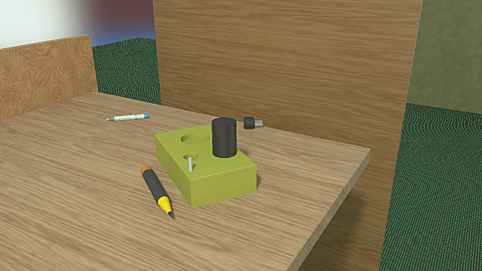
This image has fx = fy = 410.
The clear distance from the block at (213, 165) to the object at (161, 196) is 23 mm.
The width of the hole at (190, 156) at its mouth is 23 mm.
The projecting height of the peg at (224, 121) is 51 mm.
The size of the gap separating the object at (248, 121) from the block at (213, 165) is 102 mm.
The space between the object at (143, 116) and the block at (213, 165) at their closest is 198 mm.
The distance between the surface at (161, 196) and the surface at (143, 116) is 364 mm.
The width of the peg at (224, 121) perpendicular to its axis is 37 mm.
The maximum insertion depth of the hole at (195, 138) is 10 mm.
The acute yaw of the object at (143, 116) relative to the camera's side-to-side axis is 14°.
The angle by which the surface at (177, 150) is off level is 0°.
